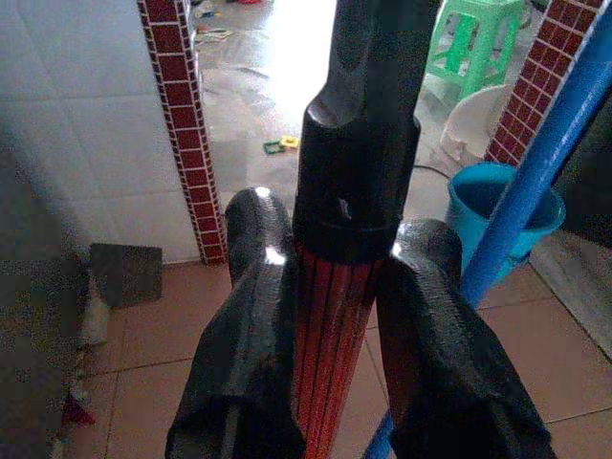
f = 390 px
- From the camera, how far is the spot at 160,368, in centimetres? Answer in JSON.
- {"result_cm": 82.4}
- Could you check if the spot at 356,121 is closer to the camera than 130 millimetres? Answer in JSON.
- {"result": true}
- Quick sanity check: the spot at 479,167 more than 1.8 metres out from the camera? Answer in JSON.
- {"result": false}
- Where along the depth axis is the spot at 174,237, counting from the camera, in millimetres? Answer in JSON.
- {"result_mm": 929}
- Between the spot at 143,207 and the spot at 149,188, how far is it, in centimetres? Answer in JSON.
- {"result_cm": 5.3}
